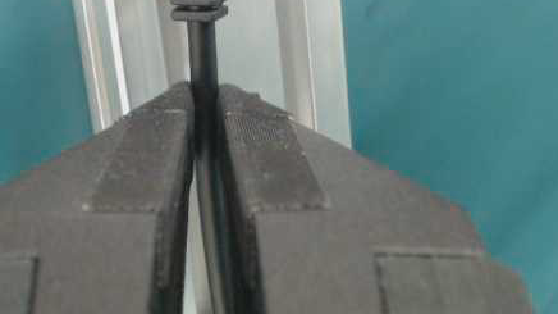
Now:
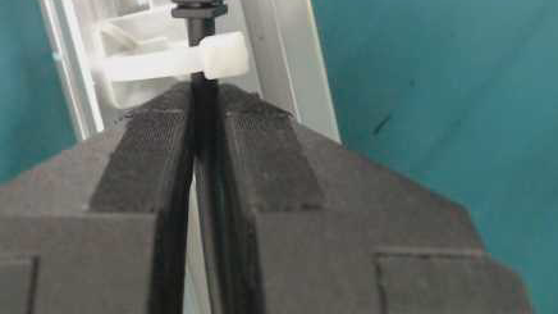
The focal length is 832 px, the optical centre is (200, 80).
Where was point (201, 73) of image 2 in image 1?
moved
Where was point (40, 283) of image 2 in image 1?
on the gripper
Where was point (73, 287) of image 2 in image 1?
on the gripper
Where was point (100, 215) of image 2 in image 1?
on the gripper
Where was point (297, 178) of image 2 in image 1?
on the gripper
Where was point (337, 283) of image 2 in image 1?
on the gripper
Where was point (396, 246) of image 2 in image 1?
on the gripper
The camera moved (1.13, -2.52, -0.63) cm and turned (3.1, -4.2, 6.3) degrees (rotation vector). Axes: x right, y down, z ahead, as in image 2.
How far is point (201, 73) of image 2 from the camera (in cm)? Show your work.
Match in image 1: it moved, so can't triangulate
Depth: about 14.3 cm
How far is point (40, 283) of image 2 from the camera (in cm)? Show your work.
Match in image 1: it moves with the camera, so can't triangulate
Depth: about 7.9 cm
